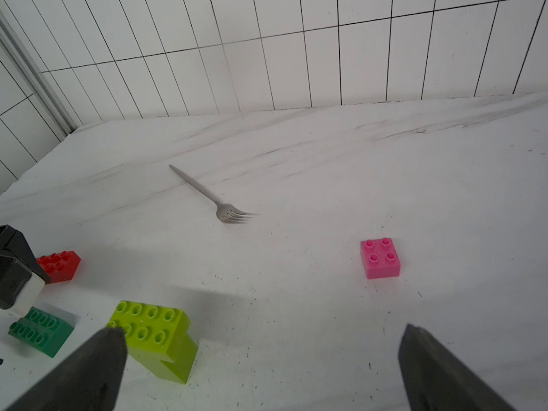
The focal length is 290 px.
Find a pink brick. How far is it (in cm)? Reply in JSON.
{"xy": [381, 261], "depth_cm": 29.0}
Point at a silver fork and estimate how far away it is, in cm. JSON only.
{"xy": [227, 214], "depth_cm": 41.1}
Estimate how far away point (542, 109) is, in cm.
42.3
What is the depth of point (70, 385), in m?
0.071
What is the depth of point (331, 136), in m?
0.492
